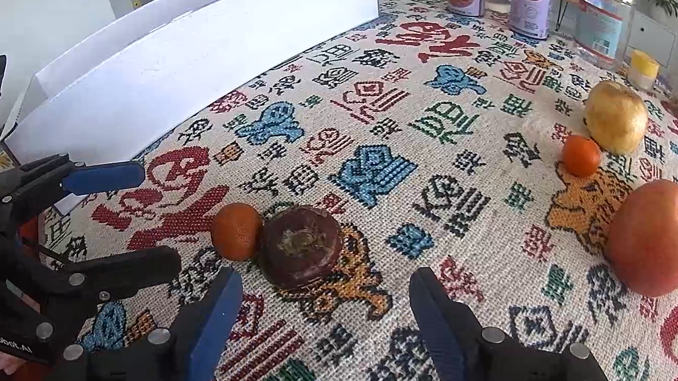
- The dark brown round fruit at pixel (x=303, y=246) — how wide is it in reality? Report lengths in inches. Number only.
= 1.8
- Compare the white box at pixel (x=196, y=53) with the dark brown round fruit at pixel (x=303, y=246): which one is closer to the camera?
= dark brown round fruit
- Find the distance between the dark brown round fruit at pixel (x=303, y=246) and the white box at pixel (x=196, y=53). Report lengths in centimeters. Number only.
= 22.5
